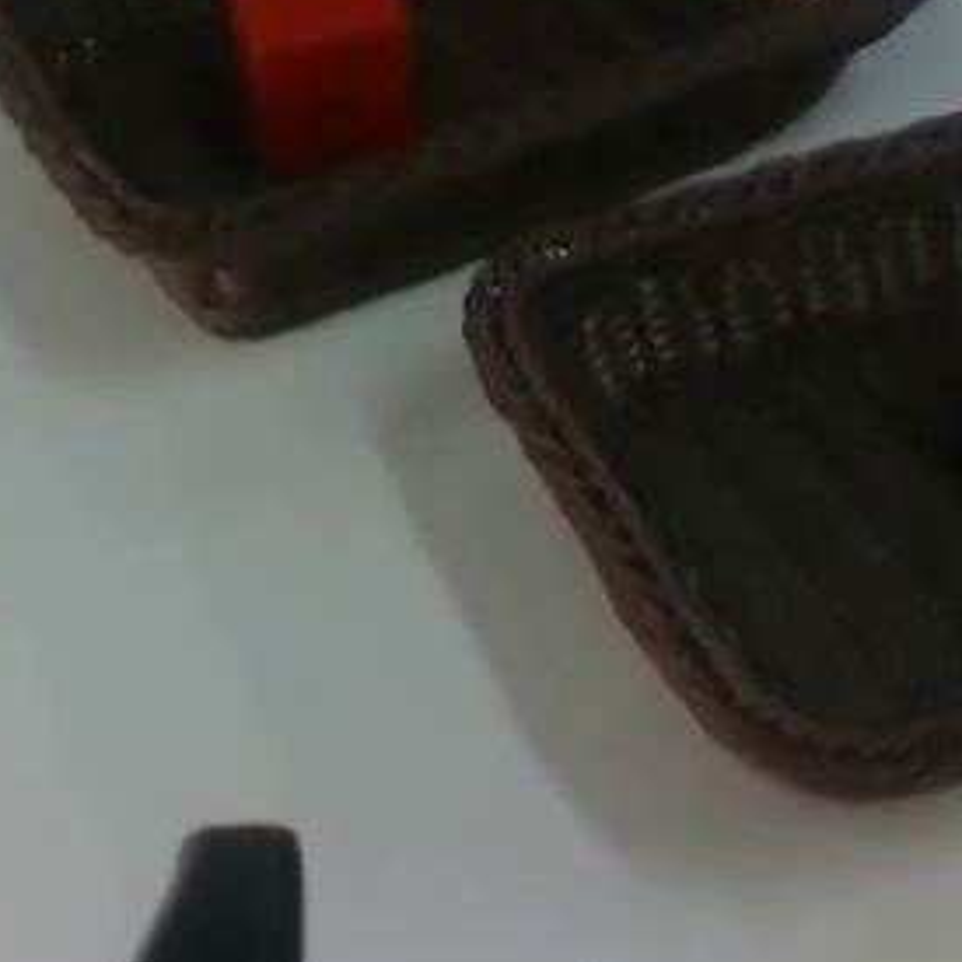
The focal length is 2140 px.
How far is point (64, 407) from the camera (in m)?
0.644
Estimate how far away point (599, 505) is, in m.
0.521
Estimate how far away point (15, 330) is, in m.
0.669
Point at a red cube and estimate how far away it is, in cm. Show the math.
Pixel: (320, 19)
Edges: (245, 69), (409, 38)
Apparent span = √((409 - 245)² + (69 - 38)²) = 167 px
Real span ≈ 5.1 cm
Distance = focal length · real span / apparent span = 2140 · 5.1 / 167 = 65.4 cm
